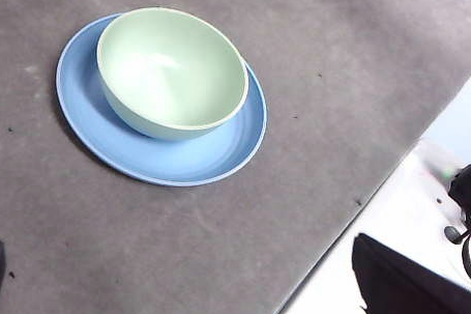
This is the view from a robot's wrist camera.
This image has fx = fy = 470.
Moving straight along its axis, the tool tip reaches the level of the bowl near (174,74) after 14.1 in.
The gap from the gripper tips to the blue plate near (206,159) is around 12.1 in.
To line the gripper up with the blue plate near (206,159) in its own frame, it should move 0.9 in right and 3.9 in down.
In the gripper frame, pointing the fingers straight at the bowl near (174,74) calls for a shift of 0.3 in left and 1.4 in down.
